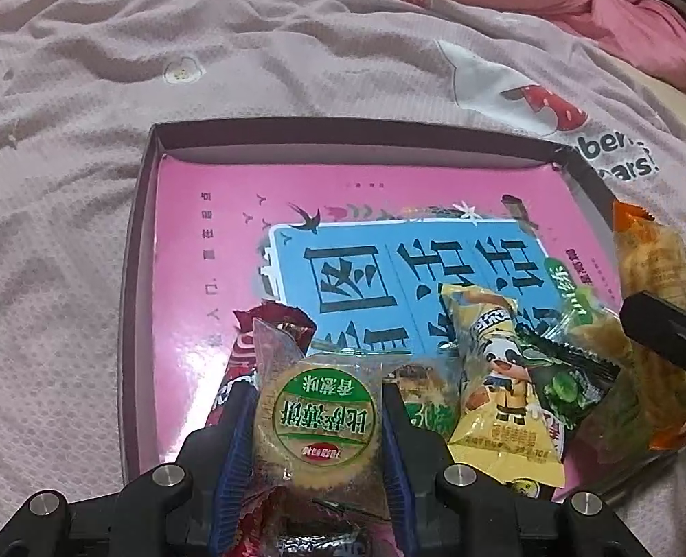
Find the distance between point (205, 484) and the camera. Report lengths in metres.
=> 0.075 m
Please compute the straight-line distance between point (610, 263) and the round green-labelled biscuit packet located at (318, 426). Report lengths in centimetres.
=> 25.0 cm
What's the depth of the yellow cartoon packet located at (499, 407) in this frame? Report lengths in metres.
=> 0.118 m
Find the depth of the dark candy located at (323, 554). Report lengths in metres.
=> 0.105 m
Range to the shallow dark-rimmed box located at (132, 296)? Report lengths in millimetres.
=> 144 mm
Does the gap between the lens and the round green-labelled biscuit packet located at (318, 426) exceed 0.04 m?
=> yes
